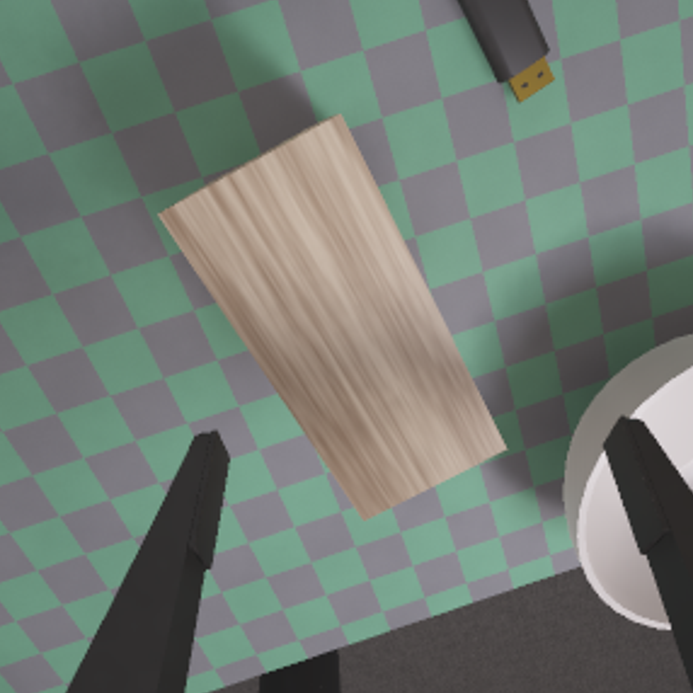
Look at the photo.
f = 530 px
1. Forward gap along the tool axis between gripper tips and the block? Report lengths in cm.
2.5 centimetres
2. What forward distance along the approach axis separates the fingertips from the plug? Report lengths in cm.
12.2 centimetres
3. How far left or right should I steer the arm to line up with the plug? Report lengths in cm.
3.4 centimetres to the right
4. How far are the pincers' tips from point 381,590? Report lengths in cm.
16.9 centimetres
5. how far in front of the tool tip is point 667,119, along the approach
Report lengths in cm.
12.2 centimetres
6. side-to-side offset of the block from fingertips
Report lengths in cm.
1.9 centimetres to the left
